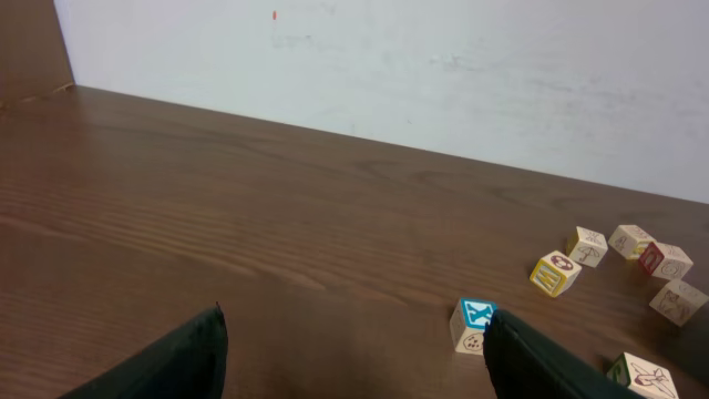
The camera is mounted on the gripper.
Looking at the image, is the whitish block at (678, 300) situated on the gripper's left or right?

Right, as far as I can tell.

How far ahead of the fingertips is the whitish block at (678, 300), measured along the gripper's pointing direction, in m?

Approximately 0.195 m.

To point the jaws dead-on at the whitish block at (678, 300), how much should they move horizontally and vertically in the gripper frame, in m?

You'd move 0.310 m right and 0.165 m down.

